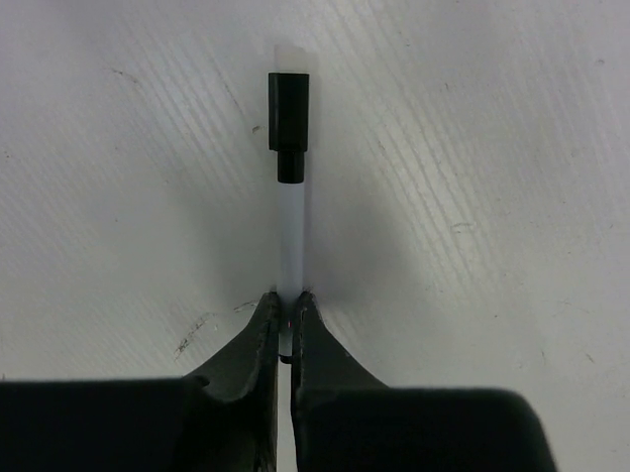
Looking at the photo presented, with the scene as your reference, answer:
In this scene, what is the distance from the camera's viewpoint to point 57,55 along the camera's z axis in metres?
0.127

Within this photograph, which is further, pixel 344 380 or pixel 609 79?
pixel 609 79

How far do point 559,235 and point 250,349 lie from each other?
4.60 inches

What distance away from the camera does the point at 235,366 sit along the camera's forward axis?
86 mm

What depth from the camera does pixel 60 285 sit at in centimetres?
15.1

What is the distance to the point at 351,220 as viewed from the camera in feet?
0.461

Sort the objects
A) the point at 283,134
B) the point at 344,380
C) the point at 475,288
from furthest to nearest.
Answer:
the point at 475,288, the point at 283,134, the point at 344,380

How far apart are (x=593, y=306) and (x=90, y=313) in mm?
196

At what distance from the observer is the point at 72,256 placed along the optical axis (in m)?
0.147

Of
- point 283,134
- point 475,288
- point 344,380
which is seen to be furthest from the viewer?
point 475,288

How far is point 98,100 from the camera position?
0.130 m

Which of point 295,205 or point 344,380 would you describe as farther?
point 295,205

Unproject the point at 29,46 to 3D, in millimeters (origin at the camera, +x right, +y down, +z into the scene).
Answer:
(-91, -60, 126)

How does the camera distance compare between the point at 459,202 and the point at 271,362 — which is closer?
the point at 271,362

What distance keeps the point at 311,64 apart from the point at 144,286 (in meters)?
0.101

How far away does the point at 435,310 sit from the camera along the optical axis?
0.150m

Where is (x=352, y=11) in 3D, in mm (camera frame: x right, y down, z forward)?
(12, -69, 121)

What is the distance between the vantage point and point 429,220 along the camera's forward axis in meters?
0.140

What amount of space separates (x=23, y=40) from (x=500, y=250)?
0.574ft

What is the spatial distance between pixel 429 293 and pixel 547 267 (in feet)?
0.146

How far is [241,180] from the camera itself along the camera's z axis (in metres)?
0.137

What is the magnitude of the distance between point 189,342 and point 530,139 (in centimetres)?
14.6

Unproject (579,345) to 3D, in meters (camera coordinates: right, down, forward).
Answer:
(0.105, 0.044, 0.154)
